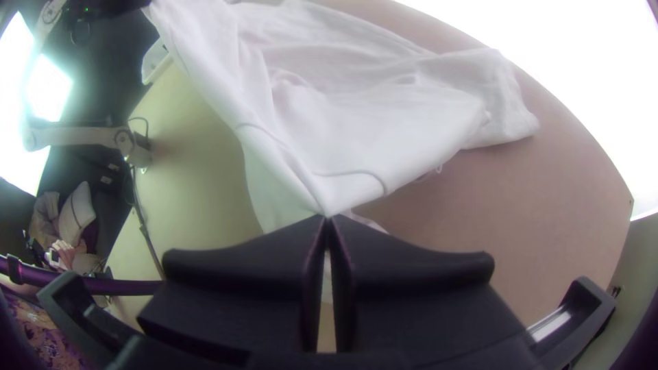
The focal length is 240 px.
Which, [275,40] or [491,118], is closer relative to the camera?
[491,118]

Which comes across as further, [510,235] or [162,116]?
[162,116]

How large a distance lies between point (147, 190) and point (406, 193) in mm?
549

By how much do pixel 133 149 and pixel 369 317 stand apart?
606mm

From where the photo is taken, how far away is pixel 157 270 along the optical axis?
1.152ft

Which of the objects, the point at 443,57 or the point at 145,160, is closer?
the point at 443,57

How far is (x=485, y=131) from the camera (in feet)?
0.882

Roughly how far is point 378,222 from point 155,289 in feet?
1.271

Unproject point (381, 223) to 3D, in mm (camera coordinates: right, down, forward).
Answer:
(66, 84, 289)

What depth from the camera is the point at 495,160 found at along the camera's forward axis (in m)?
0.270

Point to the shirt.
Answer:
[369, 130]

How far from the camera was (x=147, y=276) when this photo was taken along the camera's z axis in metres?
0.353

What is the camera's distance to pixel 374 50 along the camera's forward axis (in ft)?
1.140

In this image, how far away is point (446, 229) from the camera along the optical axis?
0.262 m

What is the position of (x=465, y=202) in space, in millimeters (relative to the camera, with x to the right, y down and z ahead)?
(176, 59, 266)

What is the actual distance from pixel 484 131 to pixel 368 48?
0.719 feet

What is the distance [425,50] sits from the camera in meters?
0.343

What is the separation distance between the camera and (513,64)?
30.7cm
